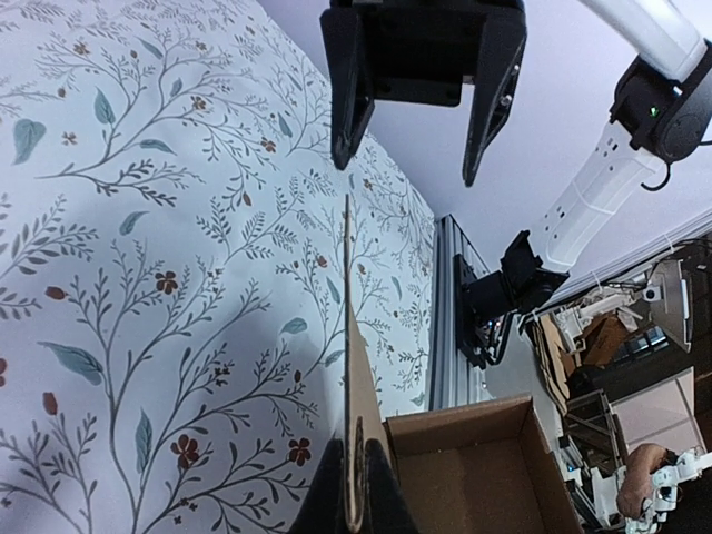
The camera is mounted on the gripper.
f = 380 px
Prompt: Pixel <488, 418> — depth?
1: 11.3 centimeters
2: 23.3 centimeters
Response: 2

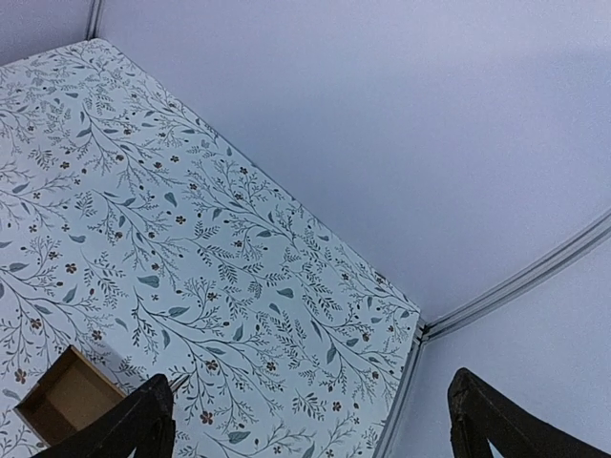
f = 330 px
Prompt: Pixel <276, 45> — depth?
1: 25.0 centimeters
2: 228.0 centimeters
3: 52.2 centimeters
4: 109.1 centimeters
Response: 3

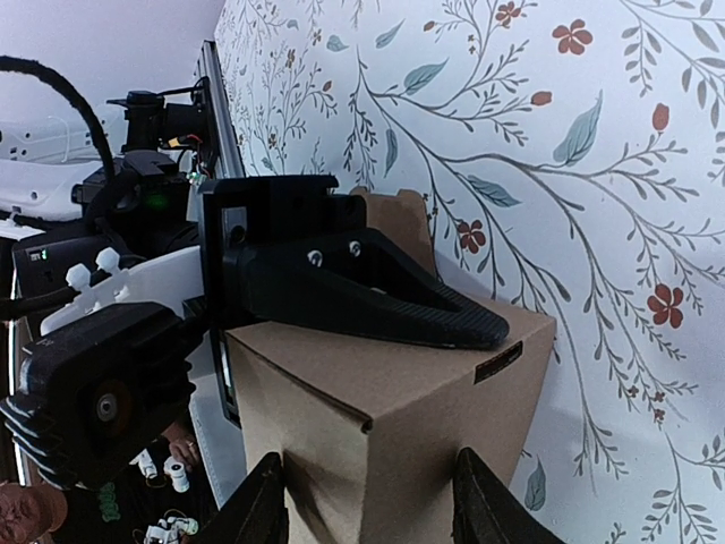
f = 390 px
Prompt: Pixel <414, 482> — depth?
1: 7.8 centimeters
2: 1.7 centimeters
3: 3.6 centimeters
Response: 1

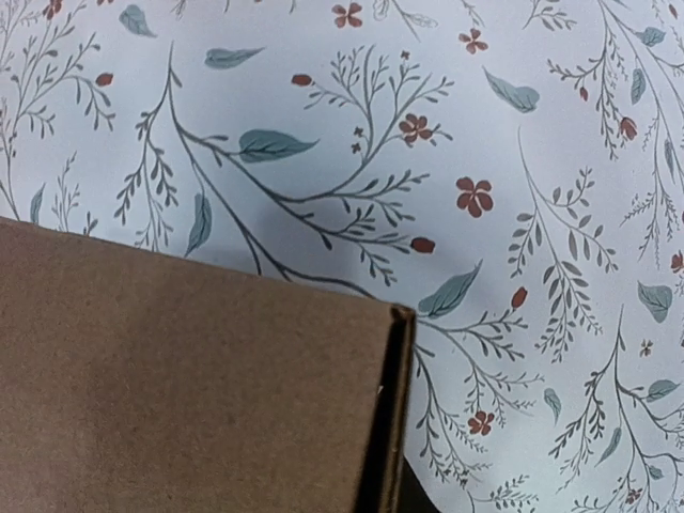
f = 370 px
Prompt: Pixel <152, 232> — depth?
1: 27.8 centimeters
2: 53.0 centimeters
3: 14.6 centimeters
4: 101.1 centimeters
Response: 3

